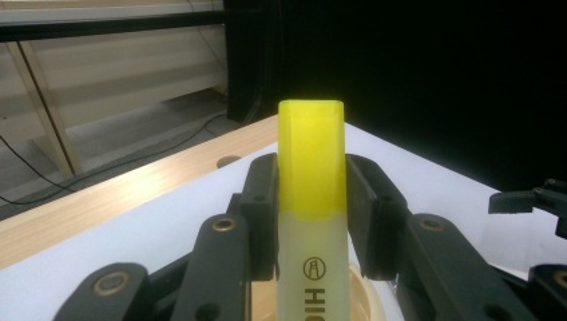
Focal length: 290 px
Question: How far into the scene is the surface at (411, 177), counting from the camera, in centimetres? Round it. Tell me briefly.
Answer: Seen from the camera, the surface at (411, 177) lies at a depth of 46 centimetres.

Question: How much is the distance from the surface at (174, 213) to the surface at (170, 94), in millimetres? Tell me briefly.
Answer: Straight-line distance, the surface at (174, 213) to the surface at (170, 94): 1376 millimetres.

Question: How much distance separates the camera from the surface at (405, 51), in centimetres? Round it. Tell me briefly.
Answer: The distance between the lens and the surface at (405, 51) is 85 centimetres.

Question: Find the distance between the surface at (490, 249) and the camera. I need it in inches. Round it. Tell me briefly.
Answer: From where the picture was taken, the surface at (490, 249) is about 14 inches away.

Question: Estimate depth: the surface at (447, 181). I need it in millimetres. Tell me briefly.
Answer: The surface at (447, 181) appears at a camera distance of 464 millimetres.

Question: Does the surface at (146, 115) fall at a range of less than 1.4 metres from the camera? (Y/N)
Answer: N

